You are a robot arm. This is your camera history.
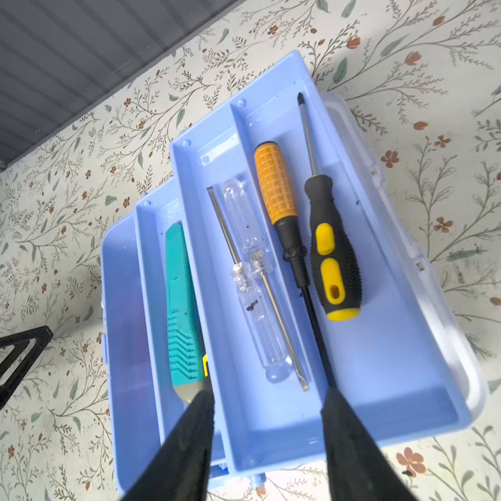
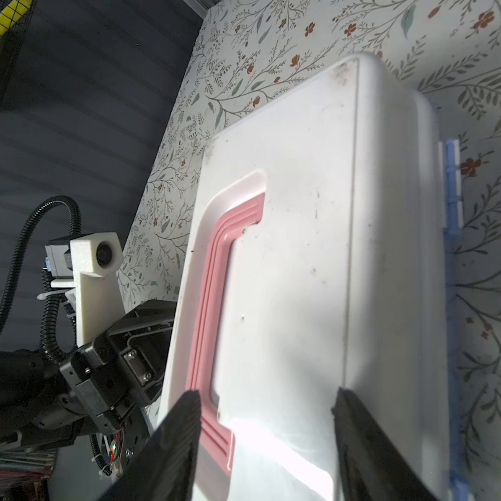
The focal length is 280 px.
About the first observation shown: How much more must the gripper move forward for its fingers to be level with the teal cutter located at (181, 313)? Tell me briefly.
5.4 inches from the fingertips.

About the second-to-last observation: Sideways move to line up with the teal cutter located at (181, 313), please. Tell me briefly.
Something like 3.0 inches to the left.

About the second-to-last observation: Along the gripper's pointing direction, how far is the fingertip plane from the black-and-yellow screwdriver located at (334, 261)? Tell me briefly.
About 2.8 inches.

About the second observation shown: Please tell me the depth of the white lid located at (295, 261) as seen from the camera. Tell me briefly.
About 4.9 inches.

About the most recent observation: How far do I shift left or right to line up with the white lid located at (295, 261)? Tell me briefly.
Something like 0.5 inches to the right.

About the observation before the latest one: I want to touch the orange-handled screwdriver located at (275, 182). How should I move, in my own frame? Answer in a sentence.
Head 0.3 inches to the right, 1.5 inches up and 4.8 inches forward.

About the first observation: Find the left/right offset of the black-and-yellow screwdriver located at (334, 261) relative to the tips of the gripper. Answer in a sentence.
It comes to 1.4 inches to the right.

